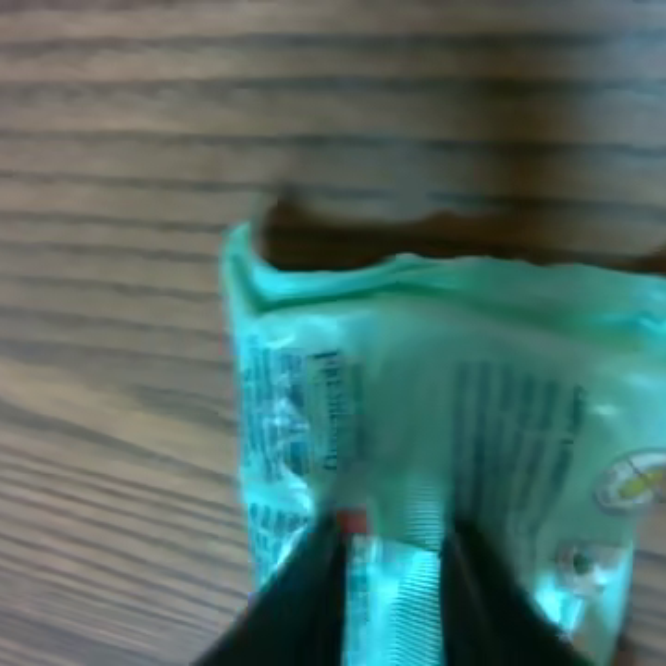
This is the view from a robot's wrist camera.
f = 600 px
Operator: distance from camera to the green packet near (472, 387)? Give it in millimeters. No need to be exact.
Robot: 89 mm
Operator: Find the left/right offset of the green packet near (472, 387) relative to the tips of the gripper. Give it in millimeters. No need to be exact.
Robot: right by 12 mm
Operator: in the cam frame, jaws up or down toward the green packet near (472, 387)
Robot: up
